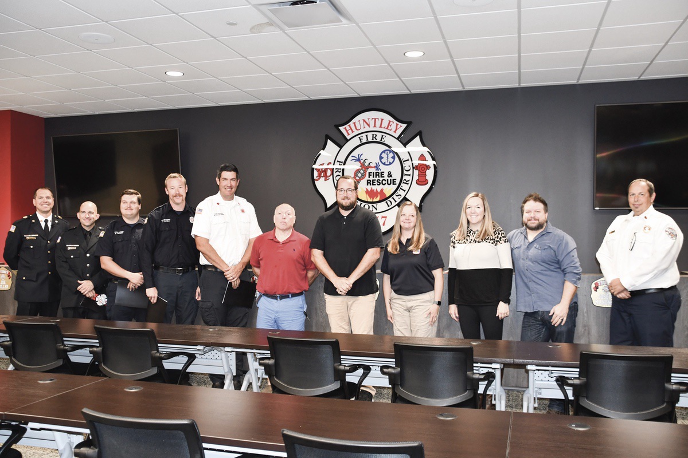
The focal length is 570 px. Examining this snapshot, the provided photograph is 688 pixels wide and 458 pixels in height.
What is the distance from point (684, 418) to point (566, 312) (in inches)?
49.8

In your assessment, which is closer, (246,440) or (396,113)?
(246,440)

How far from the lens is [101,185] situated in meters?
8.15

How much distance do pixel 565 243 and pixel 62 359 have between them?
3.44 meters

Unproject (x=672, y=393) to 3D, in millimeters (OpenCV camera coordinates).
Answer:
(1450, 725, 2520)

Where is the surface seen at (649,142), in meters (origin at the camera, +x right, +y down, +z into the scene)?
(3.34, -0.94, 6.24)

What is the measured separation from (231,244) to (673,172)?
4.76m

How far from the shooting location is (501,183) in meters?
6.74

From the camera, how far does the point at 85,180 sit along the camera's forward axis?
8.21 meters

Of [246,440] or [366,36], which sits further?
[366,36]

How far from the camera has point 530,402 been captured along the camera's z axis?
3.11m

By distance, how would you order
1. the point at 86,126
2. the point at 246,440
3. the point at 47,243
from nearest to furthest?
the point at 246,440
the point at 47,243
the point at 86,126

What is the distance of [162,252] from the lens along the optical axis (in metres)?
4.98

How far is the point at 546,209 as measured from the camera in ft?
13.8

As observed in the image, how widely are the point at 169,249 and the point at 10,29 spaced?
86.7 inches

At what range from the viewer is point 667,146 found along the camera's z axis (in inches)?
244

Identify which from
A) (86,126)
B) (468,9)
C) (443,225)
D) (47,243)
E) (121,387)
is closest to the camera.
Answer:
(121,387)

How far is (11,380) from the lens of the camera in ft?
8.55

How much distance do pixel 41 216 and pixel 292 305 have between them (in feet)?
10.4

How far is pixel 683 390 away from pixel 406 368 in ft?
4.08

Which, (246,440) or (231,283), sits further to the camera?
(231,283)

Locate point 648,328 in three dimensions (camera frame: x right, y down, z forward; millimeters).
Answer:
(2212, 727, 4148)

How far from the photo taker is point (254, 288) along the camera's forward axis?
4.99 metres
